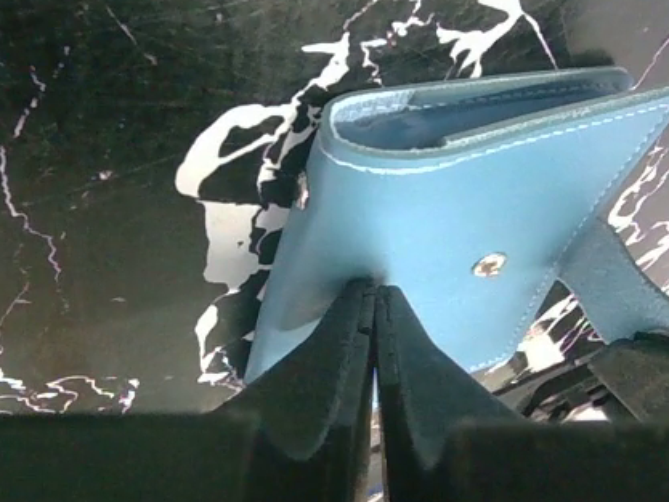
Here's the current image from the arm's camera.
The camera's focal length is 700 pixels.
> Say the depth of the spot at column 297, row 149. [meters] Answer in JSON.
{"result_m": 0.116}
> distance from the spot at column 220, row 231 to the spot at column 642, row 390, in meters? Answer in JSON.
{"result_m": 0.101}
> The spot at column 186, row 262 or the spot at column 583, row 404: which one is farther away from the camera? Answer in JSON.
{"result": "spot at column 583, row 404"}
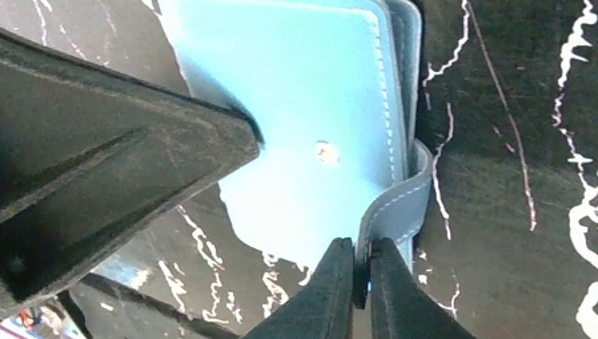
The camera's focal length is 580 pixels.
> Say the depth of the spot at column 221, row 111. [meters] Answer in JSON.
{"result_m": 0.176}
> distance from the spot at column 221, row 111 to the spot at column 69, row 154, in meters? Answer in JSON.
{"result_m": 0.043}
